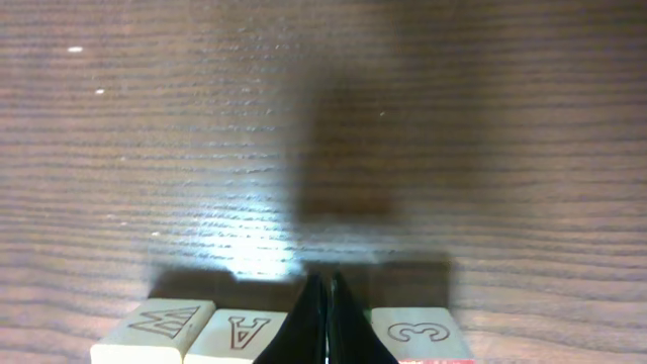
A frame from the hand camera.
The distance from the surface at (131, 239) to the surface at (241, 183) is 0.05 metres.
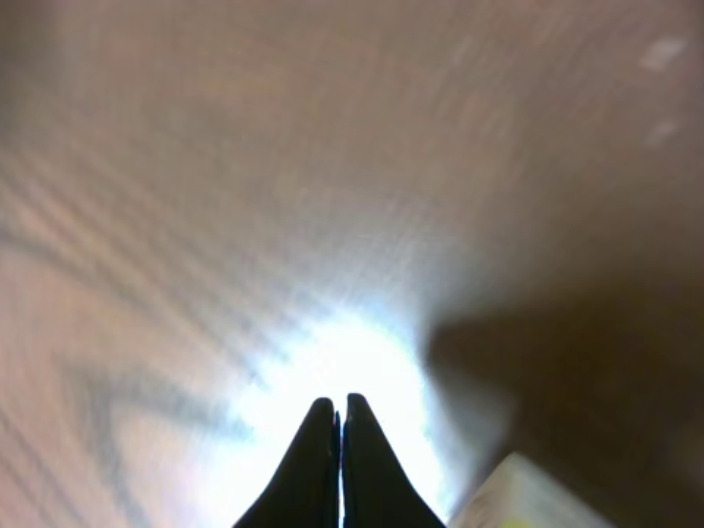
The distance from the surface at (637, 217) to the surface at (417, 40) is 0.07 metres.
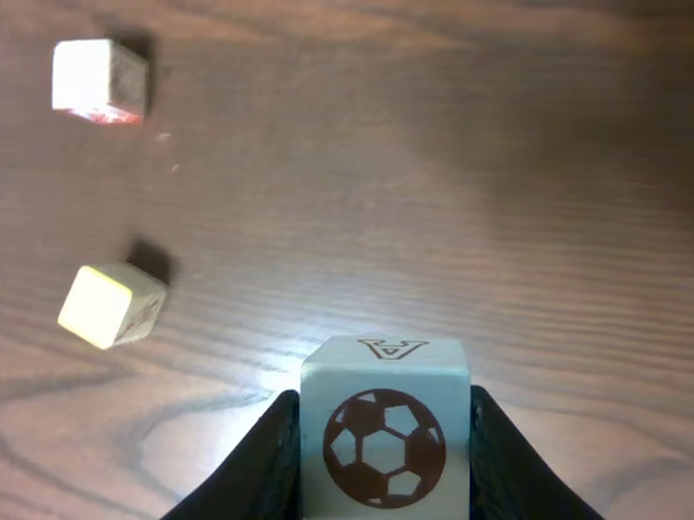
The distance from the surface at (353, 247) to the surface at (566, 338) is 0.11 metres.
